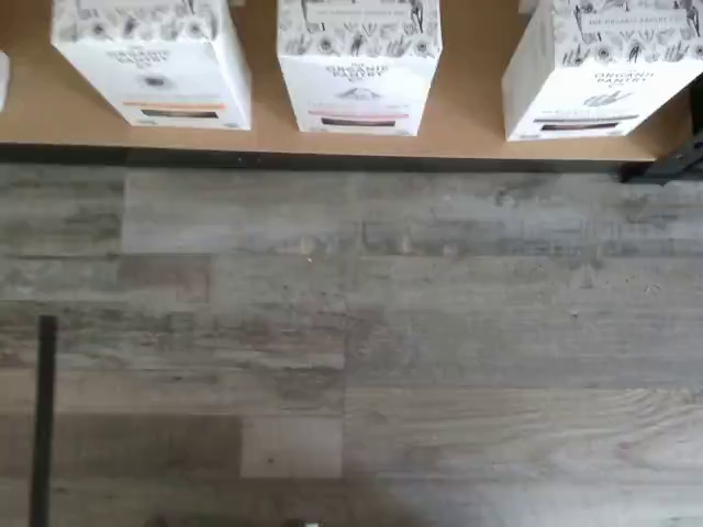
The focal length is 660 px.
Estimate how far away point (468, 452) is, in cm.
69.9
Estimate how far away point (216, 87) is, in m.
0.573
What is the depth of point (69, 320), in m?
0.719
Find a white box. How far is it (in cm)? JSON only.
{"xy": [359, 59], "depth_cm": 49.6}
